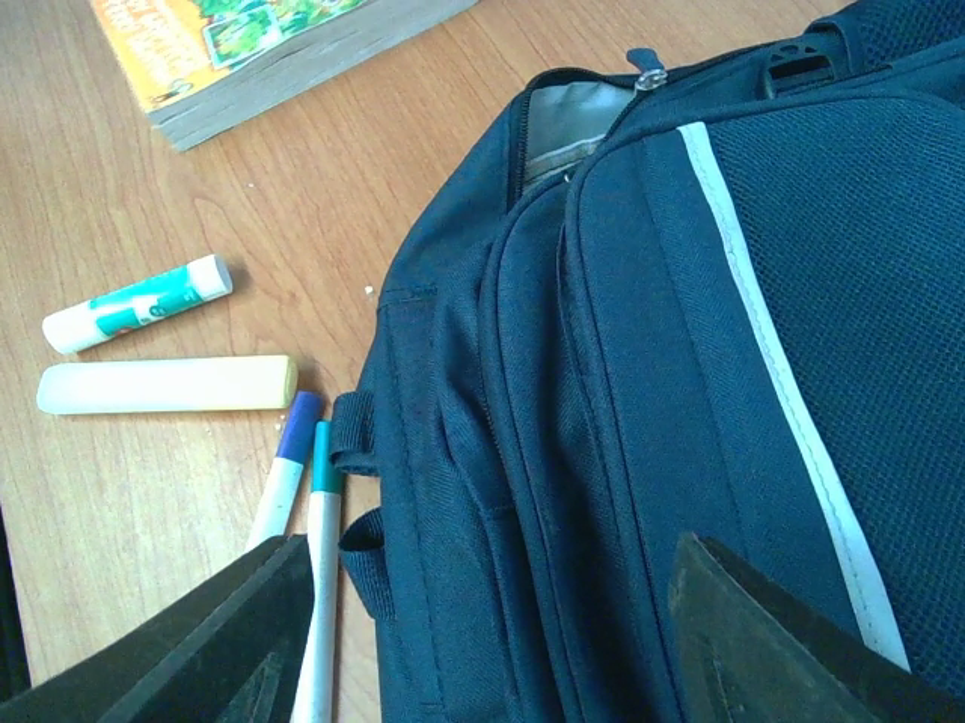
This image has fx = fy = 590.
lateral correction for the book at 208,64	left
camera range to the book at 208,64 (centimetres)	31.1
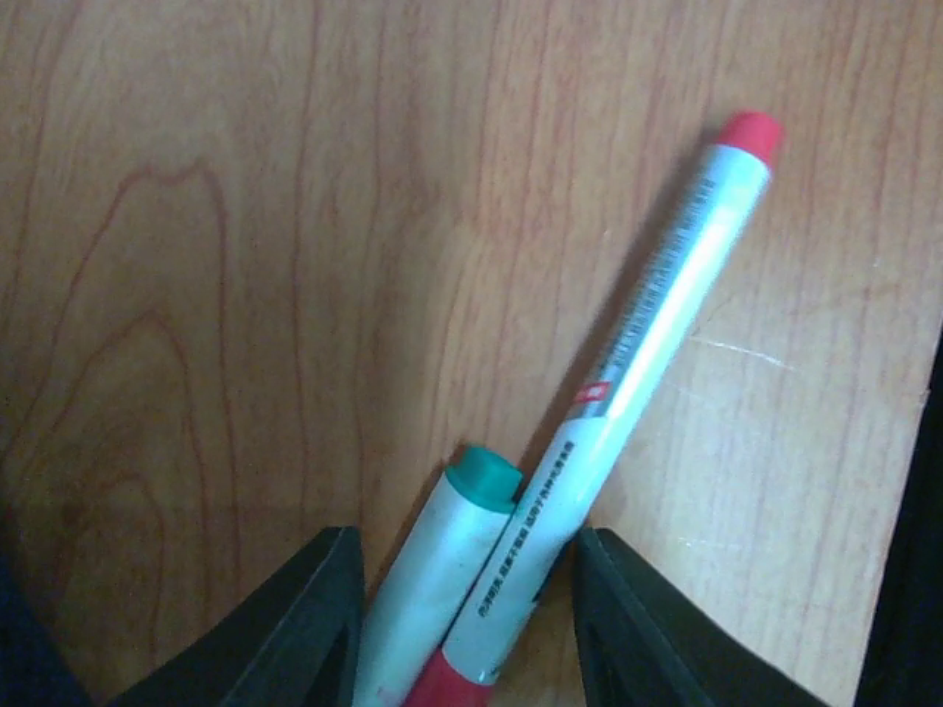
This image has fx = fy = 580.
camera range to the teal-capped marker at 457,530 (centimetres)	9.1
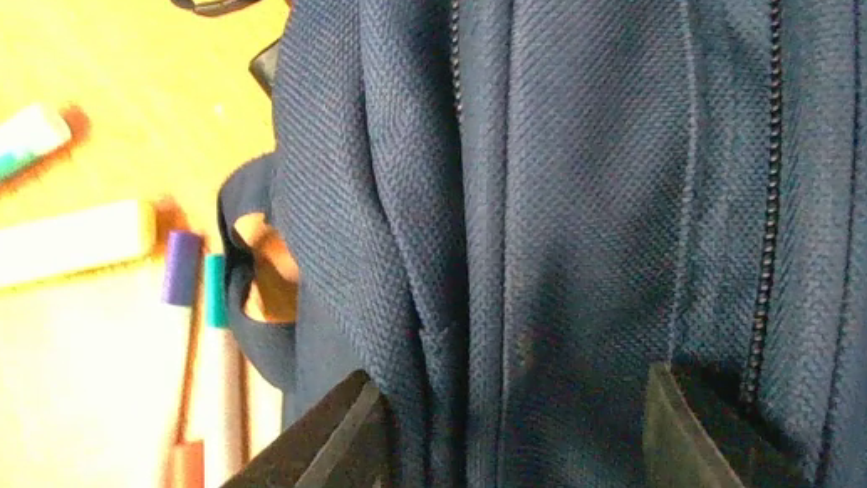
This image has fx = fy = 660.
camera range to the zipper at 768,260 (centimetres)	8.2
